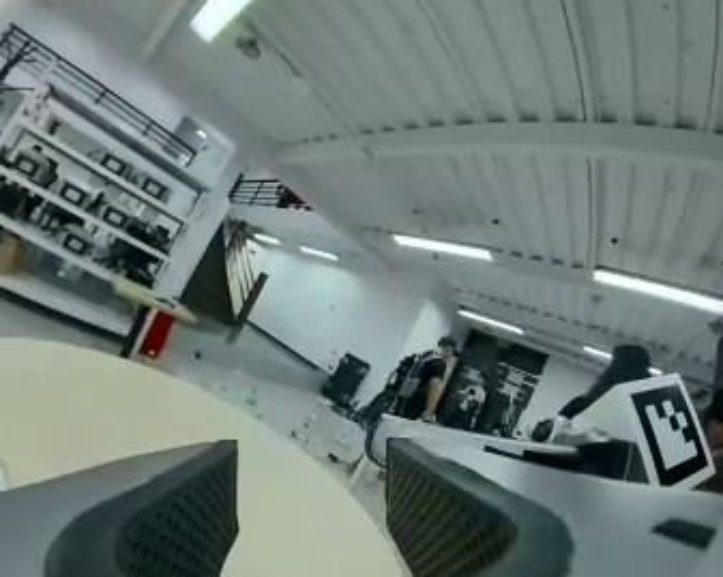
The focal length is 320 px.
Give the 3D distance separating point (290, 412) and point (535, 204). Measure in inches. 137.2
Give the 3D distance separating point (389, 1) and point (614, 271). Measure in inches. 106.9
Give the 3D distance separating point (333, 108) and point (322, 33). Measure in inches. 29.8
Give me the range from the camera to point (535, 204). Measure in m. 2.877
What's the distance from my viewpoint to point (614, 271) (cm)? 253.0
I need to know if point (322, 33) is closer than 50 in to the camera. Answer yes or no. No
